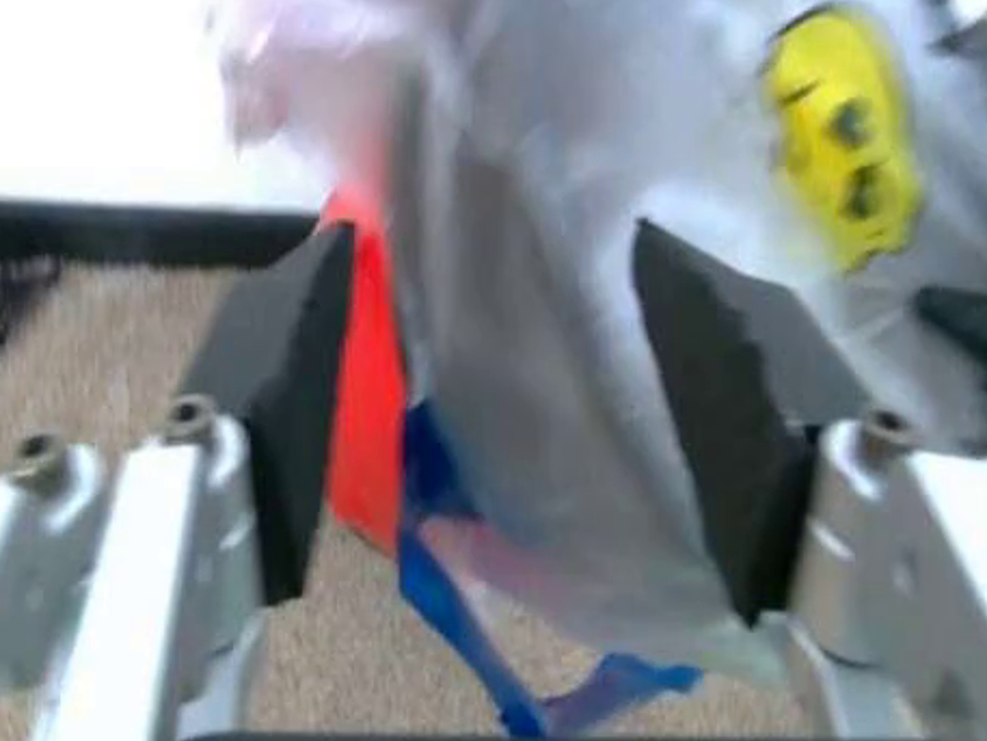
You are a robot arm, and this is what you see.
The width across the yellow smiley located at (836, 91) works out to 0.04 m.
